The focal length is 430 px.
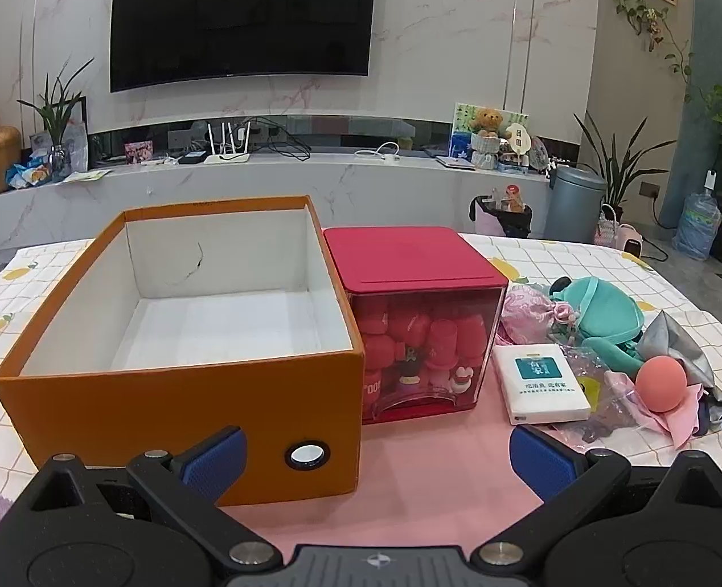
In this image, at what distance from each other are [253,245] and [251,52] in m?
1.477

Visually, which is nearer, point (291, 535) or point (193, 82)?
point (291, 535)

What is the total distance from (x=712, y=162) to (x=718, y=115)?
1.149ft

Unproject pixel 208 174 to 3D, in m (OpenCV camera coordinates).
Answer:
(-0.615, -0.489, 1.610)

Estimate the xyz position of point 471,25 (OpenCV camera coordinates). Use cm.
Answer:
(48.0, -123.7, 163.0)

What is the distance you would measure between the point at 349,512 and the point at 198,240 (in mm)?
311

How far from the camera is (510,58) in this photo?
1.714 metres

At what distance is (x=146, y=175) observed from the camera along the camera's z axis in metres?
1.567

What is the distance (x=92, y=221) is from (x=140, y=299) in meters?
1.545

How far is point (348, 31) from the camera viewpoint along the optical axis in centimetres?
153.1

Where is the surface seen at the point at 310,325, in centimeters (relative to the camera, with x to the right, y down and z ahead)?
(-4.9, 3.1, 41.2)

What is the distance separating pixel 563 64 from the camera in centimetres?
173.6

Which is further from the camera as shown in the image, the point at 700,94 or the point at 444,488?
the point at 700,94

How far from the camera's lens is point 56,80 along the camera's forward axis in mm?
1456

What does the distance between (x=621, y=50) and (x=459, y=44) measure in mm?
951

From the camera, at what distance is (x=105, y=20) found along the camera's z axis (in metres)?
1.385

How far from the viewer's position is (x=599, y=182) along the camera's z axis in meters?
1.575

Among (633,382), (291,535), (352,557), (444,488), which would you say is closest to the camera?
(352,557)

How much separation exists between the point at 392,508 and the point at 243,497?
3.76 inches

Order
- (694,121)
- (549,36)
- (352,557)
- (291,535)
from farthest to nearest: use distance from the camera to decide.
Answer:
(694,121) → (549,36) → (291,535) → (352,557)

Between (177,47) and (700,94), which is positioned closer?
(177,47)

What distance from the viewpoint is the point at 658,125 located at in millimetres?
1909

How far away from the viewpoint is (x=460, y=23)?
5.327ft
